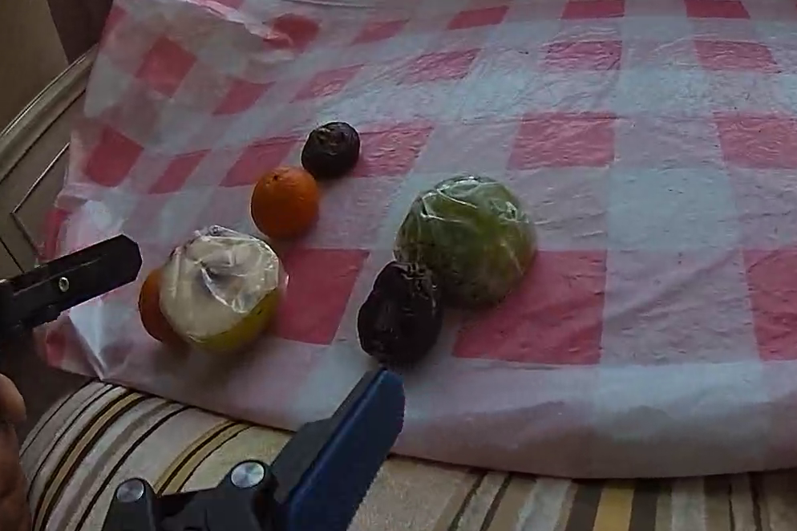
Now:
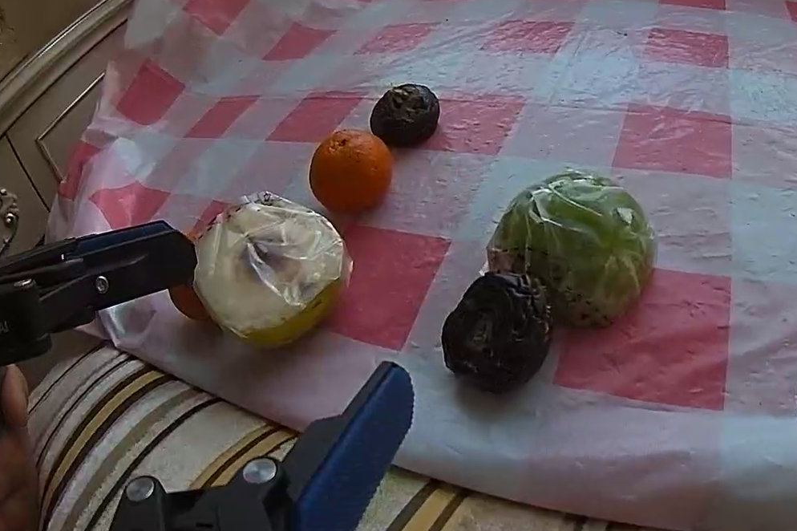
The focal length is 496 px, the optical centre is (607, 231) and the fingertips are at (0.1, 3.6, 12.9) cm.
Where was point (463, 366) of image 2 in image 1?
[373, 345]
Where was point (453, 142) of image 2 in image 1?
[372, 168]
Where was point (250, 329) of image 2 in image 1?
[206, 335]
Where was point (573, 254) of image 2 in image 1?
[456, 242]
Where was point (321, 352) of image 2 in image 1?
[266, 353]
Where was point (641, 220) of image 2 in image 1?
[517, 208]
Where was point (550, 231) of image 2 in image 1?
[436, 225]
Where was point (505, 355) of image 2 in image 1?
[402, 330]
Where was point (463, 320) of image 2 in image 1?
[371, 307]
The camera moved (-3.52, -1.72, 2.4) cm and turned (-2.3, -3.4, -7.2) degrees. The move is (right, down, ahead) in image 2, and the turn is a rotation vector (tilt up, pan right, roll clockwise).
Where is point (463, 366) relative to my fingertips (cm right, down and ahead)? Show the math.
Match in image 1: (373, 345)
Lens distortion: large, but it mostly cancels out here
Without the rotation = (373, 345) rotated by (2.3, 3.4, 7.2) degrees = (399, 294)
Parallax in y = 294 − 366 = -72 px
Pixels from centre = 294 − 231 = 63 px
Depth = (focal length × move down − pixels from centre × move ahead) / parallax = (496 × (-1.72) − 63 × 2.4) / (-72) = (-853.12 − 151.2) / (-72) = -1004.32 / (-72) = 13.9 cm
Right of the camera ≈ -4.3 cm
Down from the camera ≈ 4.0 cm
Offset = (right, down, depth) − fingertips = (-4.3, 4.0, 13.9) − (0.1, 3.6, 12.9) = (-4.4, 0.4, 1.0) cm
If I closed now, would that point be between the fingertips? maybe
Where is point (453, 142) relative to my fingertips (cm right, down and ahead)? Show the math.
Match in image 1: (372, 168)
Lens distortion: too large to triangulate
Estimated depth ≈ 24.7 cm
Right of the camera ≈ -8.0 cm
Down from the camera ≈ -4.6 cm
Offset = (right, down, depth) − fingertips = (-8.0, -4.6, 24.7) − (0.1, 3.6, 12.9) = (-8.1, -8.2, 11.8) cm
If I closed now, would that point be between the fingertips? no
